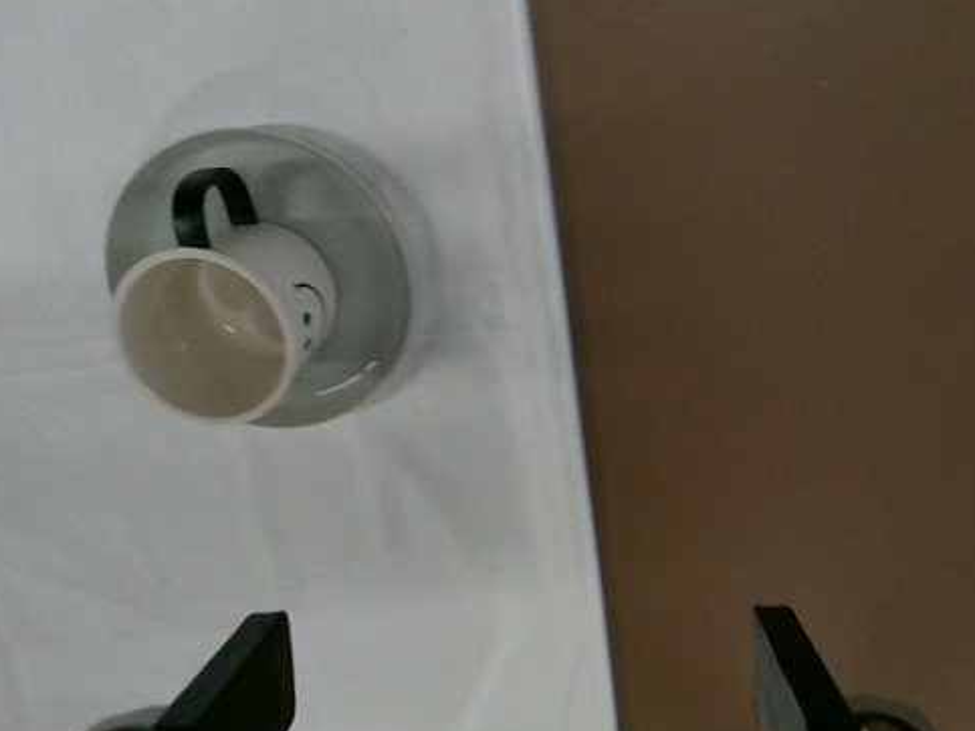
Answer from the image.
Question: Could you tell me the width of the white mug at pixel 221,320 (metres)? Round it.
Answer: 0.09

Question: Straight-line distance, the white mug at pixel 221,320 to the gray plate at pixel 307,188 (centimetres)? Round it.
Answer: 10

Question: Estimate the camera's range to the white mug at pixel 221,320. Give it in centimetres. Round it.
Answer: 48

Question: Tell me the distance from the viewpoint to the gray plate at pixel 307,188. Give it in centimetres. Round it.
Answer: 45

